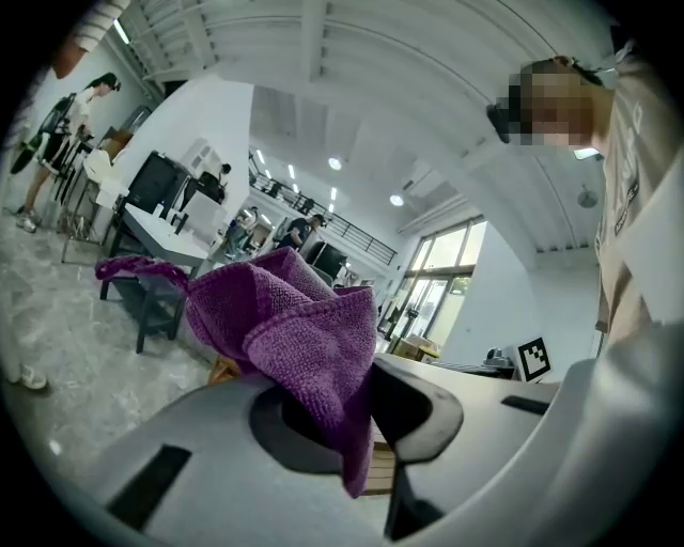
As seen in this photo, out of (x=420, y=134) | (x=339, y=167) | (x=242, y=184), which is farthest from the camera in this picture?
(x=339, y=167)

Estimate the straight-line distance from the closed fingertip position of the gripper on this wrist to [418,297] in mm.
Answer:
5074

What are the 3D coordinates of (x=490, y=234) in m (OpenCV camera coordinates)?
(3.021, -0.795, 2.713)

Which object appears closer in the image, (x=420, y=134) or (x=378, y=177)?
(x=420, y=134)

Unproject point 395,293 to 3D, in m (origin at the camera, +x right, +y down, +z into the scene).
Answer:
(1.811, 0.820, 5.900)

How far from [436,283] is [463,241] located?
140.1cm

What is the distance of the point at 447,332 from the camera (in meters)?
3.086

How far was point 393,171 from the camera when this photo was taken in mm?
5257

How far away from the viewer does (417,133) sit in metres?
1.206

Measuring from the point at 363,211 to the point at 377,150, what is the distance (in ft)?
8.744

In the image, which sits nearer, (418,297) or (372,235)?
(418,297)

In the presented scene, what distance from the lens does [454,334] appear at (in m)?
2.520

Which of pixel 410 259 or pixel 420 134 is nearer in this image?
pixel 420 134

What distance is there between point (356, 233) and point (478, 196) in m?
5.713

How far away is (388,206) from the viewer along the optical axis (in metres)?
6.743

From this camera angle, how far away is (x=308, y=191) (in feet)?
22.861

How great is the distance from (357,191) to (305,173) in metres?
2.575

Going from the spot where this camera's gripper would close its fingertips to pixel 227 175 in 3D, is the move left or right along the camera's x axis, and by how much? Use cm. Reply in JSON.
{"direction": "left", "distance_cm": 309.7}

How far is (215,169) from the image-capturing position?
8.614ft

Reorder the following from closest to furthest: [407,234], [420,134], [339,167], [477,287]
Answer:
[420,134] → [477,287] → [339,167] → [407,234]

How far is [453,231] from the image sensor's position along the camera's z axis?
179.42 inches

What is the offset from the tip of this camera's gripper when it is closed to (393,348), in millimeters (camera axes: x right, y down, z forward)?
(900, 1487, 2838)

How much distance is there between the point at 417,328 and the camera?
397.9cm

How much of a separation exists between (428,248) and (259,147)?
8791 millimetres

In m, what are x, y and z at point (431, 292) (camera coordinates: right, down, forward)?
(2.362, 0.586, 4.246)

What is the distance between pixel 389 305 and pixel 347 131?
21.410ft

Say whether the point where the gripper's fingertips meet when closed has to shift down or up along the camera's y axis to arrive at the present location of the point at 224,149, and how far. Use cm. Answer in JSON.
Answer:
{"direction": "up", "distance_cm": 284.0}
